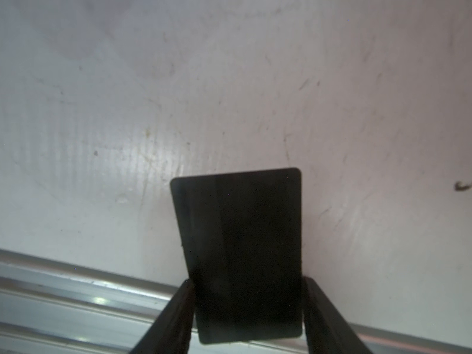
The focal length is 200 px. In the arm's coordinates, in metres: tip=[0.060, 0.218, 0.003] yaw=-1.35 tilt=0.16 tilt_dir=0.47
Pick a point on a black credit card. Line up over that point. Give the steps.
Black credit card: at (239, 239)
Going straight down, the gripper lands at: (242, 289)
Error right in the picture ≈ -0.001 m
Error up in the picture ≈ 0.027 m
Picture right, in the arm's axes = (cos(yaw), sin(yaw)) = (cos(-1.35), sin(-1.35)) = (0.219, -0.976)
Picture up, in the arm's axes = (-sin(yaw), cos(yaw)) = (0.976, 0.219)
Move = error right × picture right + error up × picture up = -0.001 × (0.219, -0.976) + 0.027 × (0.976, 0.219) = (0.026, 0.007) m
Target = tip + move = (0.060, 0.218) + (0.026, 0.007) = (0.086, 0.225) m
Length of the move = √(0.026² + 0.007²) = 0.027 m
Lined up already (within 0.02 m)? 0.027 ≥ 0.02, so no
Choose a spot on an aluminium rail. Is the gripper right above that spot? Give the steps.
Aluminium rail: at (65, 294)
Going straight down, the gripper lands at: (242, 289)
Error right in the picture ≈ -0.091 m
Error up in the picture ≈ -0.007 m
Picture right, in the arm's axes = (cos(yaw), sin(yaw)) = (cos(-1.35), sin(-1.35)) = (0.219, -0.976)
Picture up, in the arm's axes = (-sin(yaw), cos(yaw)) = (0.976, 0.219)
Move = error right × picture right + error up × picture up = -0.091 × (0.219, -0.976) + (-0.007) × (0.976, 0.219) = (-0.027, 0.087) m
Target = tip + move = (0.060, 0.218) + (-0.027, 0.087) = (0.033, 0.305) m
Length of the move = √((-0.027)² + 0.087²) = 0.091 m
Lined up (within 0.02 m)? 0.091 ≥ 0.02, so no
